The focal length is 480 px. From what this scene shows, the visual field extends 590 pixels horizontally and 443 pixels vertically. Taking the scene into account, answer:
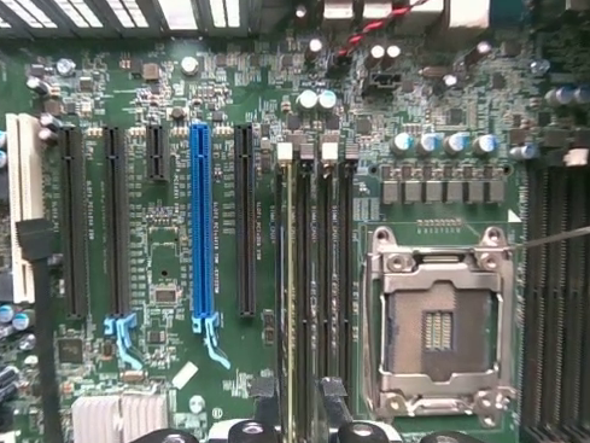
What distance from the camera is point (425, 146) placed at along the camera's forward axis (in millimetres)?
233

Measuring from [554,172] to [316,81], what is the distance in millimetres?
127

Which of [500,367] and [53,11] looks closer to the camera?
[53,11]

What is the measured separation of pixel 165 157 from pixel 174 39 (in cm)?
5.8

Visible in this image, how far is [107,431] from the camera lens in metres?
0.218

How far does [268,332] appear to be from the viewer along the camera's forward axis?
234mm

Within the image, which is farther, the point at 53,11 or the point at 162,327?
the point at 162,327

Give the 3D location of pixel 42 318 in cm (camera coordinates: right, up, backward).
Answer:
(-11.8, -4.5, -21.3)

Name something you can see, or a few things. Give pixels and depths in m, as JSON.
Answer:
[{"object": "thin memory module", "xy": [290, 314], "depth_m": 0.233}, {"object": "empty processor socket", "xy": [436, 326], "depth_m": 0.241}]

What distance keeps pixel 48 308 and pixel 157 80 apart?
0.121 metres

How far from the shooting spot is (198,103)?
230 mm

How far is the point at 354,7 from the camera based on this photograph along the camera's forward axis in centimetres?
22.6

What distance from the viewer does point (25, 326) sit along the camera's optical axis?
217mm

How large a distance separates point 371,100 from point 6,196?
7.15 inches

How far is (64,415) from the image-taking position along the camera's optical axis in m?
0.226

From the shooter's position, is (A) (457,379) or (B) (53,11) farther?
(A) (457,379)

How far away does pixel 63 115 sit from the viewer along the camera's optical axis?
225 millimetres

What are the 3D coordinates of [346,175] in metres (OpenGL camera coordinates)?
(0.024, 0.022, -0.231)
